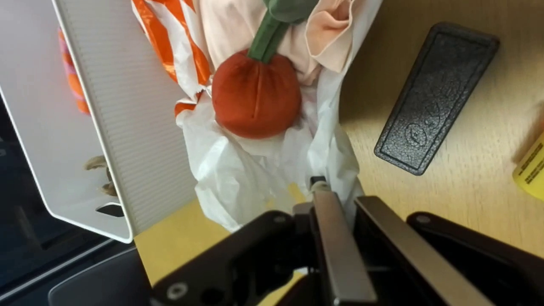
Question: distance camera pixel <297, 226>
Answer: 118 millimetres

Question: camera to the plush seen at <256, 102> distance pls
Answer: 193 millimetres

Question: What distance separates pixel <401, 194> from the camera?
Answer: 329 millimetres

Question: Between pixel <36, 161> and the plush seen at <256, 102>, how far is it?
Answer: 397 millimetres

Question: How far is pixel <121, 123> from where the picture was taken?
Answer: 303 millimetres

Question: i need the depth for pixel <476, 226>
Answer: 299 millimetres

Question: Which has more distance from the camera: pixel <168, 89> or pixel <494, 56>?
Answer: pixel <168, 89>

